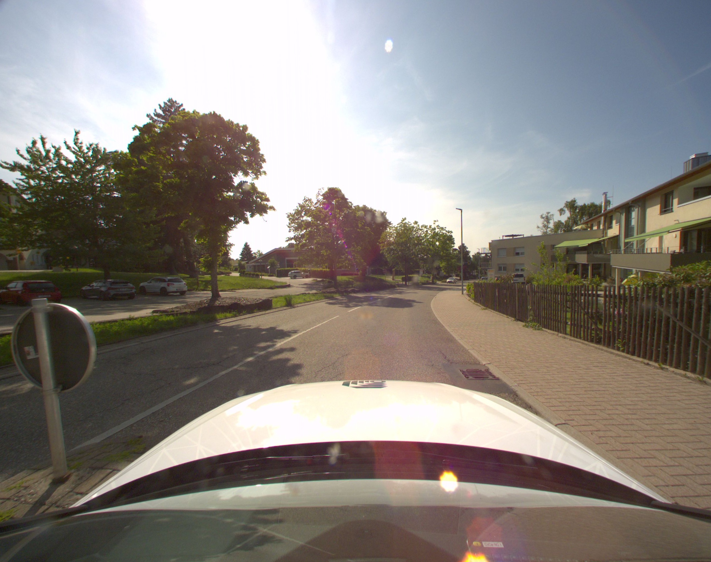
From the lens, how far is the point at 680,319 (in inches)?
154

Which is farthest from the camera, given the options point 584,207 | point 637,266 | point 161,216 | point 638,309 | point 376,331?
point 584,207

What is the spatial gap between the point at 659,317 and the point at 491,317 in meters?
5.79

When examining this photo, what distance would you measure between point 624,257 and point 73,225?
42.4 meters

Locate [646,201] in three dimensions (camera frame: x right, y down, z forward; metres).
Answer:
(25.83, -6.92, 24.02)

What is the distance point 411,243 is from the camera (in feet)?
144

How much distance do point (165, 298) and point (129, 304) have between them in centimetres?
360

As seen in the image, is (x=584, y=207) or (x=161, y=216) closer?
(x=161, y=216)

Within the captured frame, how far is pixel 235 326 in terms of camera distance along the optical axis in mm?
9177

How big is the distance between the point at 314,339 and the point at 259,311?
6759mm

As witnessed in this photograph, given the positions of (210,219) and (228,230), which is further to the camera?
(228,230)

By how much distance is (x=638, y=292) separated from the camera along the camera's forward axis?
4.53 meters

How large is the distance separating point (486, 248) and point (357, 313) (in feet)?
170

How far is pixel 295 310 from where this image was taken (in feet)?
45.6

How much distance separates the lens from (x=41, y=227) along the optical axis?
2106 centimetres

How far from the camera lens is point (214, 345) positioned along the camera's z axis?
6.45 meters

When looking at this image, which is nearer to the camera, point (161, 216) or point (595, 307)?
point (595, 307)

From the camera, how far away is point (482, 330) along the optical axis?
7669 millimetres

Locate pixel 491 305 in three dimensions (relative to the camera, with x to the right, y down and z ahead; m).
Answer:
(5.89, 1.15, 11.90)

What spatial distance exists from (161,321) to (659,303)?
491 inches

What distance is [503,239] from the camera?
50.4m

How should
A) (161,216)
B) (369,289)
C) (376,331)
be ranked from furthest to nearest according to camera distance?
(369,289)
(161,216)
(376,331)

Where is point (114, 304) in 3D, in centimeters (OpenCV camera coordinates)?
(-1585, 161, 1714)
